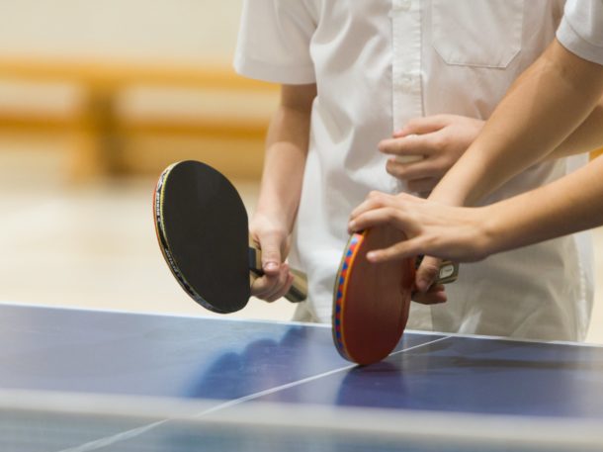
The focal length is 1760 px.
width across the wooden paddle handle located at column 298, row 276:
3 centimetres
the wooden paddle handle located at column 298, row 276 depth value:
181 centimetres
